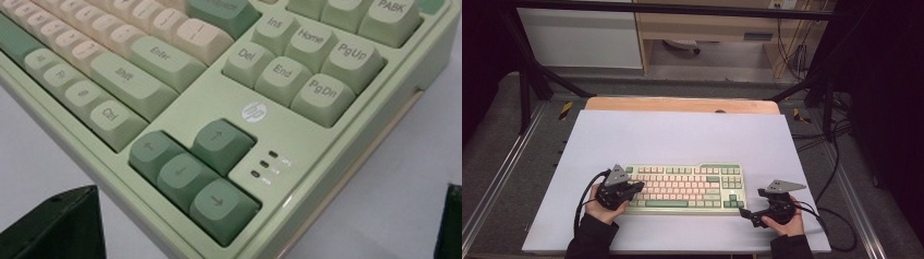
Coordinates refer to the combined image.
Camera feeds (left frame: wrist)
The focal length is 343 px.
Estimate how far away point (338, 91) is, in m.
0.124
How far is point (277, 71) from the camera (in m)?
0.135
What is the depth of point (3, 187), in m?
0.173
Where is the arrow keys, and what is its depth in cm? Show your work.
Position in the image: (193, 176)
Endpoints: (167, 196), (200, 163)
Apparent size = sqrt((200 - 167)^2 + (196 - 163)^2) = 47 px
Physical size ≈ 1.7 cm
Distance from the camera = focal length * physical size / apparent size = 343 * 1.7 / 47 = 12.4 cm
